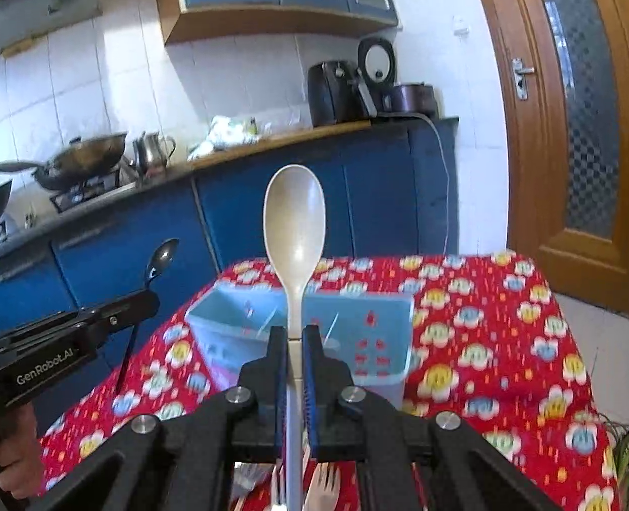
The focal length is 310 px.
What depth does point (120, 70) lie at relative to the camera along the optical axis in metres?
0.855

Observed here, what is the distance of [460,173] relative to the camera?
1.404 m

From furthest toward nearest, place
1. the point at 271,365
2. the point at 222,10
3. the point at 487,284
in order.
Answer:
the point at 222,10, the point at 487,284, the point at 271,365

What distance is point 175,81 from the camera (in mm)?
1000

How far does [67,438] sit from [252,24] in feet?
4.559

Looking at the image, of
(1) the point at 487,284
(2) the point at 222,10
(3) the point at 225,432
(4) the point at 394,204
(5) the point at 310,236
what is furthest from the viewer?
(4) the point at 394,204

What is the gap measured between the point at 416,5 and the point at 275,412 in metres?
1.741

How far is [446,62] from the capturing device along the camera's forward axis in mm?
1175

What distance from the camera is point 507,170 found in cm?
119.0

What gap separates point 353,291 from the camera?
1.495ft

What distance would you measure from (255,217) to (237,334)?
2.026 ft

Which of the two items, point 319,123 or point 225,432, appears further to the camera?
point 319,123

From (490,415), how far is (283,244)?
0.253m

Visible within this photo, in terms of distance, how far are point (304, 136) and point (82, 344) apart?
2.620ft

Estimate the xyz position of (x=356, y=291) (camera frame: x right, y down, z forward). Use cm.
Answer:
(6.2, 5.4, 45.4)

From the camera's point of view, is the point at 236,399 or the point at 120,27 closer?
the point at 236,399

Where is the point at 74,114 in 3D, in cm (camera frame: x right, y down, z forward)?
(-87.2, -53.0, 79.5)

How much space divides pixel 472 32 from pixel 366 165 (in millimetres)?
892

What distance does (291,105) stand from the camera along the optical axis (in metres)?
1.334

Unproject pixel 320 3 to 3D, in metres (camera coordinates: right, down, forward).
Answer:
(0.046, -1.023, 0.949)

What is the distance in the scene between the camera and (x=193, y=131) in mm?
1104

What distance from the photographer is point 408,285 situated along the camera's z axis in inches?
17.35
